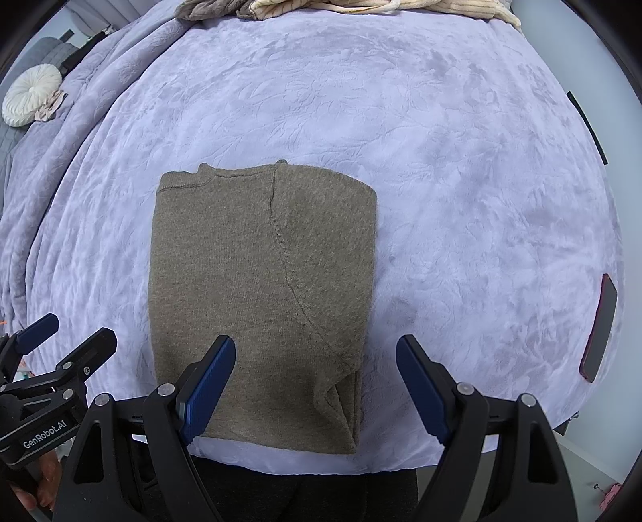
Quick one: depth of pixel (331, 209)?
7.9 inches.
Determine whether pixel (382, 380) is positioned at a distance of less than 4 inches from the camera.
No.
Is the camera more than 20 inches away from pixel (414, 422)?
No.
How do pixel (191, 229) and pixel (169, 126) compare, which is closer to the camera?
Pixel (191, 229).
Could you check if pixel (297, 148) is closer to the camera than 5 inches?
No.
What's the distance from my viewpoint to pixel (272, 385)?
7.7 inches.
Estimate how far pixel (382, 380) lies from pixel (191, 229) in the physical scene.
9.3 inches.
